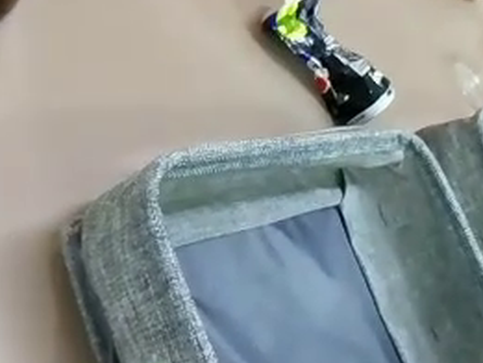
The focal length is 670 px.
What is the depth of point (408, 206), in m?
0.522
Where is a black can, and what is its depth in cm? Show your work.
Location: (330, 65)
Edge pixels: (281, 3), (373, 117)
Apparent size = √((373 - 281)² + (117 - 3)²) = 146 px
Physical size ≈ 12.6 cm
Distance from the camera = focal length · physical size / apparent size = 670 · 12.6 / 146 = 57.8 cm
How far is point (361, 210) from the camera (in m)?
0.537
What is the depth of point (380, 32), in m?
0.745
